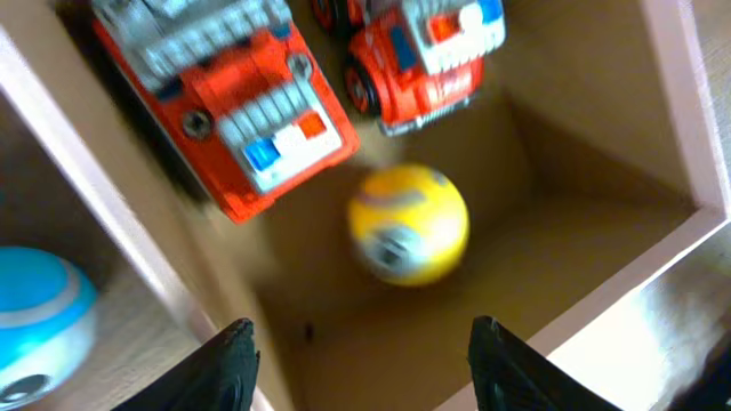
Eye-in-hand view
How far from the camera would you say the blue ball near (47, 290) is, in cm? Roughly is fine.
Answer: Roughly 14 cm
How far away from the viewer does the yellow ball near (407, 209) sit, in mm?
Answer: Roughly 168 mm
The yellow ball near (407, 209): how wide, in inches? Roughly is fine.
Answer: Roughly 2 in
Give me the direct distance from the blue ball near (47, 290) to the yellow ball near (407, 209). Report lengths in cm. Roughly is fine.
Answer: Roughly 14 cm
